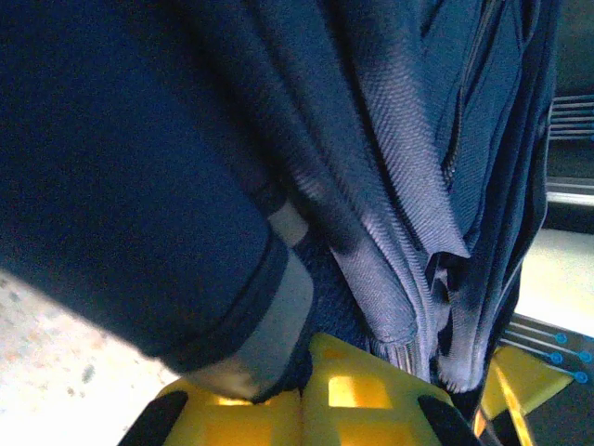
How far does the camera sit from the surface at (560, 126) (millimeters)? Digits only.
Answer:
581
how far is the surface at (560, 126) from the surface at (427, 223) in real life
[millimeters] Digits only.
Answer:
623
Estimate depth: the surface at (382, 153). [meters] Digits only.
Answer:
0.101
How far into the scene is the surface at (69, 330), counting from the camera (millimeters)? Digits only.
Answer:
112
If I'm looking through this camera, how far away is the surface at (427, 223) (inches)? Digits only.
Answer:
4.6
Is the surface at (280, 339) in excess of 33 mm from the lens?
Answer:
Yes.
